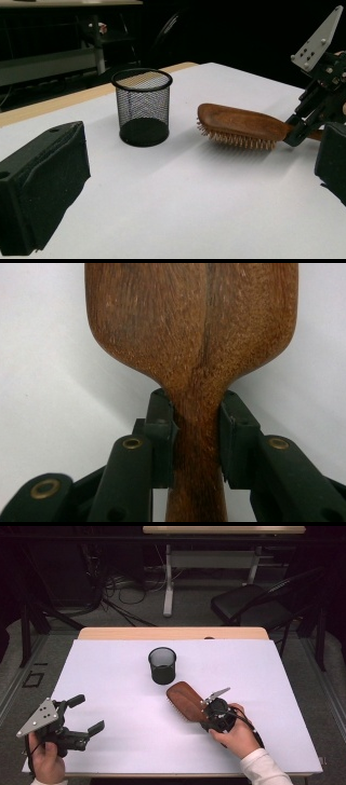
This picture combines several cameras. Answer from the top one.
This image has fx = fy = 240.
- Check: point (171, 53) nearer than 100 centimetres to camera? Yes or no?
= no
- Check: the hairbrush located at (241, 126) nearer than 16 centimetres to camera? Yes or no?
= no
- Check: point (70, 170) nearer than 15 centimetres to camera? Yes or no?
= yes
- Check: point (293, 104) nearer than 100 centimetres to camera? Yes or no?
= yes
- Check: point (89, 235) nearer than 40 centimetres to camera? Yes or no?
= yes
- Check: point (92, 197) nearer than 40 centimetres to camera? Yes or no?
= yes
